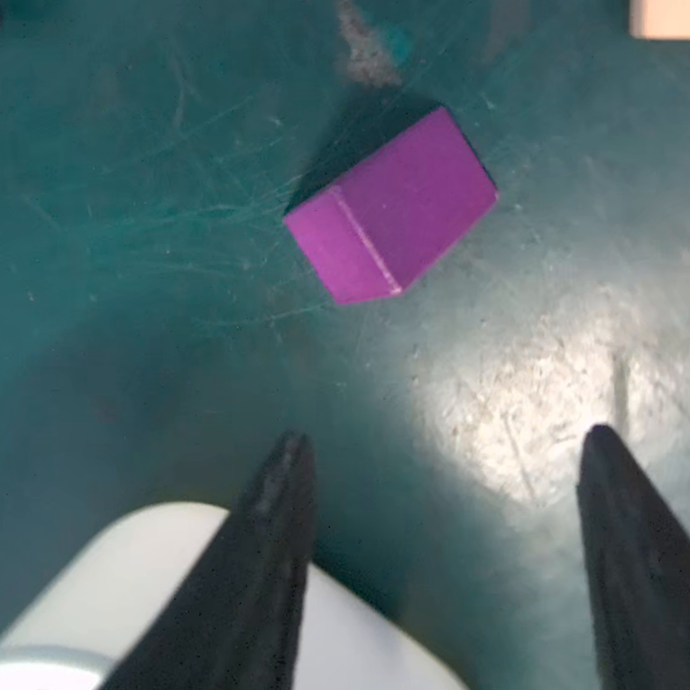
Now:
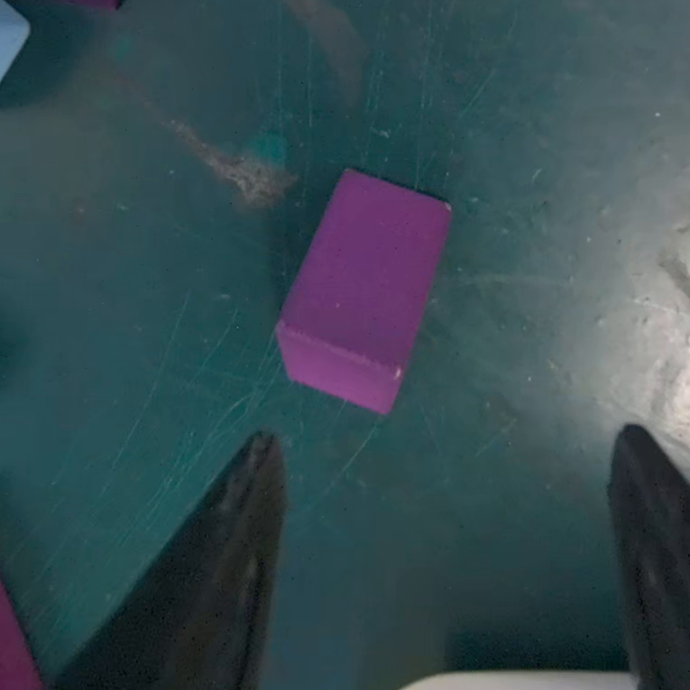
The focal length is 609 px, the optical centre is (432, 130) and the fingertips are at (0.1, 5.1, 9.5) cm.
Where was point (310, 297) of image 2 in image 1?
[368, 184]
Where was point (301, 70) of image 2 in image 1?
[463, 8]
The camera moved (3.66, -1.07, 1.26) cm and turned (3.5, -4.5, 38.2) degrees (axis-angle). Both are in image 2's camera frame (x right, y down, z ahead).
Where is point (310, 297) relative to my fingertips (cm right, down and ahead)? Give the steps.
Match in image 1: (368, 184)
Lens distortion: small
With the camera's turn undone = (368, 184) rotated by (-3.5, 4.5, -38.2) degrees = (472, 232)
Shift in x = 472 - 310 = 162 px
Pixels from centre = 472 - 432 = 40 px
Depth = (focal length * move right - pixels from centre * move ahead) / shift = (609 * 3.66 - 40 * 1.26) / 162 = (2228.94 - 50.4) / 162 = 2178.54 / 162 = 13.4 cm
Right of the camera: about -2.7 cm
Down from the camera: about 3.5 cm
Offset = (right, down, depth) - fingertips = (-2.7, 3.5, 13.4) - (0.1, 5.1, 9.5) = (-2.8, -1.6, 3.9) cm
If I closed now, would that point be between the fingertips? no
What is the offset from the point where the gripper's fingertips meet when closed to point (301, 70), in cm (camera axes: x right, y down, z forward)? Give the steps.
Match in image 1: (463, 8)
Lens distortion: small
With the camera's turn undone = (463, 8) rotated by (-3.5, 4.5, -38.2) degrees = (437, 35)
Shift in x = 437 - 301 = 136 px
Pixels from centre = 437 - 432 = 5 px
Depth = (focal length * move right - pixels from centre * move ahead) / shift = (609 * 3.66 - 5 * 1.26) / 136 = (2228.94 - 6.3) / 136 = 2222.64 / 136 = 16.3 cm
Right of the camera = (x - centre x) * depth / focal length = (301 - 432) * 16.3 / 609 = -3.5 cm
Down from the camera = (y - centre y) * depth / focal length = (70 - 130) * 16.3 / 609 = -1.6 cm
Offset = (right, down, depth) - fingertips = (-3.5, -1.6, 16.3) - (0.1, 5.1, 9.5) = (-3.6, -6.7, 6.8) cm
If I closed now, would that point be between the fingertips? no
